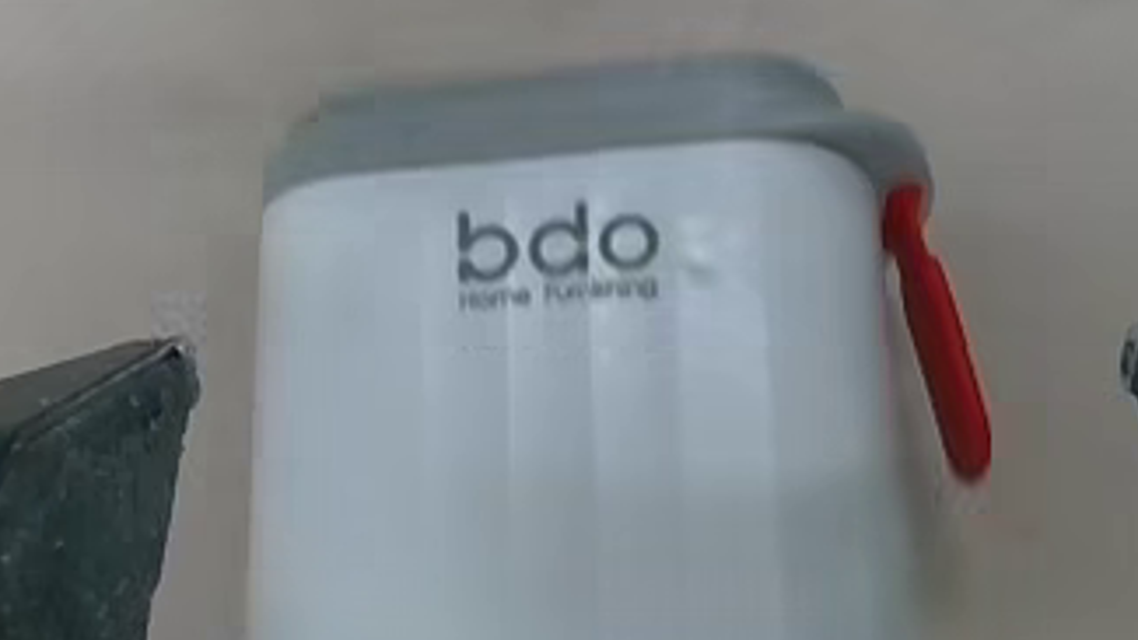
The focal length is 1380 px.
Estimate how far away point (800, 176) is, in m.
0.133
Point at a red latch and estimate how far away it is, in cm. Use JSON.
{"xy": [929, 306], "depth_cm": 13.8}
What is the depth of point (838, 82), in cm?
17.8
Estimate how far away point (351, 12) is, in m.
0.193
